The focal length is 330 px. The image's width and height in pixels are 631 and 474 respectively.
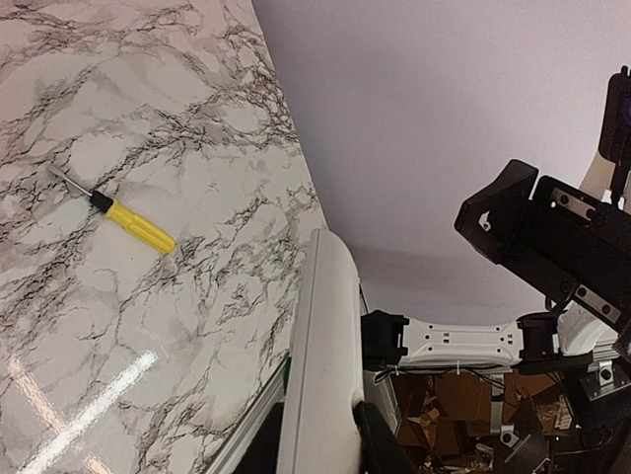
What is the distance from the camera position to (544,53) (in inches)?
15.96

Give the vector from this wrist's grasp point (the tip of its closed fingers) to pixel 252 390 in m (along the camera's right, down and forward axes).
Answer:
(-0.091, 0.137, 0.305)

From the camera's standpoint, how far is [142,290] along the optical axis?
285mm

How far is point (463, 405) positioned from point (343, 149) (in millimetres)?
2457

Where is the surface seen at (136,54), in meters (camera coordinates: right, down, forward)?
(-0.207, -0.211, 0.292)

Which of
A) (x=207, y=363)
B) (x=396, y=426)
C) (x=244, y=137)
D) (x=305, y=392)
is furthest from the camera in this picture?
(x=396, y=426)

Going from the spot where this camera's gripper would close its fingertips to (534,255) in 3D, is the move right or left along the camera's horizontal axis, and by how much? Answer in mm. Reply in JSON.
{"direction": "right", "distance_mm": 130}

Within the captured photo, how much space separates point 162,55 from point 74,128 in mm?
156

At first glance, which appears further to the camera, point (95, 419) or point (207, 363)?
point (207, 363)

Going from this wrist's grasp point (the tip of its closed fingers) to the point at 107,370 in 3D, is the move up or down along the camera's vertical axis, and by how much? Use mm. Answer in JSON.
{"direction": "down", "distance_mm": 58}

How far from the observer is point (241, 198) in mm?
434

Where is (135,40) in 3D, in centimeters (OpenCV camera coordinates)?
(-21.2, -23.0, 28.9)

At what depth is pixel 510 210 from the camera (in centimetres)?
17.6

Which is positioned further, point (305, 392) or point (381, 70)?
point (381, 70)

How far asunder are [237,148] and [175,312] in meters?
0.238

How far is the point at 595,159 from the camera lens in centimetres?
15.2

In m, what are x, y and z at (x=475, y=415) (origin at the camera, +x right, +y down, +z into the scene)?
(1.262, 1.403, 2.288)

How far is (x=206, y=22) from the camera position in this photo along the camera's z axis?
39.5cm

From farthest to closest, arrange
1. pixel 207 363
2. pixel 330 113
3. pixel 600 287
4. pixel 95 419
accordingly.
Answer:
pixel 330 113 → pixel 207 363 → pixel 95 419 → pixel 600 287

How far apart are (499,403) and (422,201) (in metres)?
0.537

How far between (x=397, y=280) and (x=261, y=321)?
35.7 centimetres

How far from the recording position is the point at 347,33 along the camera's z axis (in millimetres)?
516

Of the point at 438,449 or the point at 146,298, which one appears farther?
the point at 438,449

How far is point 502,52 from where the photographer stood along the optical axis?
0.436 meters

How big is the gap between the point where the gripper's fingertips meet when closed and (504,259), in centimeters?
16.0

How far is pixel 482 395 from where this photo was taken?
2177 millimetres

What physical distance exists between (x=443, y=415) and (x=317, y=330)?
2833 millimetres
